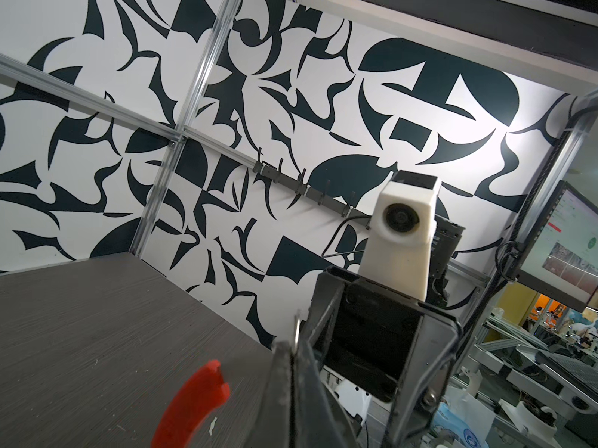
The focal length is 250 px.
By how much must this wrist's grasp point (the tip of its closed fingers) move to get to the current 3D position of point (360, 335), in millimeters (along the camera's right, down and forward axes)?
(49, 29, 94)

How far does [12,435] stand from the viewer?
33.4 cm

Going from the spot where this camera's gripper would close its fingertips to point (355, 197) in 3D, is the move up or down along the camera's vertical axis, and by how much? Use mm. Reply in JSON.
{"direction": "up", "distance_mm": 123}

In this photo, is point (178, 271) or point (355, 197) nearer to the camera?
point (355, 197)

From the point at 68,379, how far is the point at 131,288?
0.294 meters

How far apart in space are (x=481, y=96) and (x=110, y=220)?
1125 millimetres

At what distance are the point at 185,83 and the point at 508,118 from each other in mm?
947

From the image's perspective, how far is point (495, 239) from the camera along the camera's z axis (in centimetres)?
67.8

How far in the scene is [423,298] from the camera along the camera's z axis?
0.610ft

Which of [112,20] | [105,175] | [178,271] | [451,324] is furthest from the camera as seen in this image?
[178,271]

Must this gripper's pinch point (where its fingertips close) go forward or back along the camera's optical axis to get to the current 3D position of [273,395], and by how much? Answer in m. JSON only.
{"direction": "back", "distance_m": 0.027}

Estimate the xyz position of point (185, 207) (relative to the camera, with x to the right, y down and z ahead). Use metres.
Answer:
(-0.403, -0.057, 0.875)

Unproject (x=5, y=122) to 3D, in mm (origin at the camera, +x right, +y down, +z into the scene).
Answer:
(-574, -185, 464)

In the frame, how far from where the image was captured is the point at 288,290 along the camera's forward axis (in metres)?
0.801

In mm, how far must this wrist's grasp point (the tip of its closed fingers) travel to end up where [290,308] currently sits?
733

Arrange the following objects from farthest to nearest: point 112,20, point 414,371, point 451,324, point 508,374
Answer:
point 508,374 > point 112,20 > point 451,324 > point 414,371

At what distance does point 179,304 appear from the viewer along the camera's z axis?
735 mm

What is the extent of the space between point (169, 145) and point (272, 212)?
0.432 m

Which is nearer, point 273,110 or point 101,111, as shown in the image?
point 101,111

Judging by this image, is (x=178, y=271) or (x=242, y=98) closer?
(x=242, y=98)

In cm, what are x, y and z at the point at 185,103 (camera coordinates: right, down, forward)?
(-38.8, -38.9, 83.2)

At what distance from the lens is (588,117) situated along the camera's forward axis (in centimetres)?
59.7

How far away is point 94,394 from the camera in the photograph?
423 mm

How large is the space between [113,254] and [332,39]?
0.963 meters

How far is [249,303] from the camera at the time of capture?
2.732ft

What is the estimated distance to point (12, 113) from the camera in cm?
46.7

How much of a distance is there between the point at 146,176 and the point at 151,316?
1.439 feet
